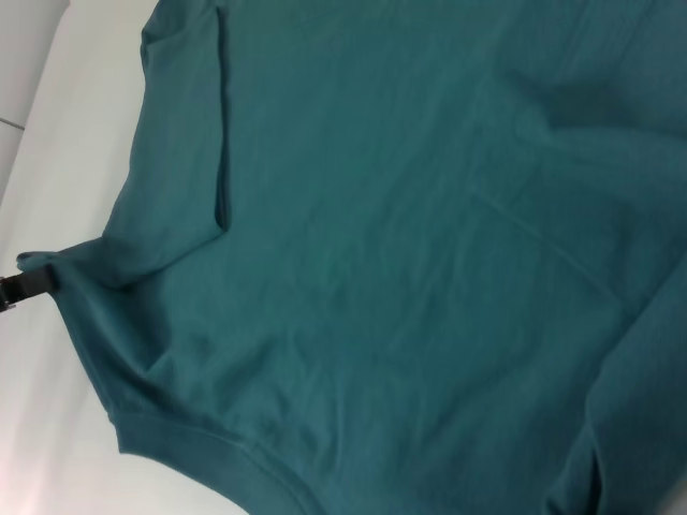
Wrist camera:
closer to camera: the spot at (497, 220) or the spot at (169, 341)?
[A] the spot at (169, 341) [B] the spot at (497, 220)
B

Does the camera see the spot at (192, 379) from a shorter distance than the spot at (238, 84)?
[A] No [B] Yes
B

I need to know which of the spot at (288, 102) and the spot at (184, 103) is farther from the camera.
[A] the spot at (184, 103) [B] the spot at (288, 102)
A

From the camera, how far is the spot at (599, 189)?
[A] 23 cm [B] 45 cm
A

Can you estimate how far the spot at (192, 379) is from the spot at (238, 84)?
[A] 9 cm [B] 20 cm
B

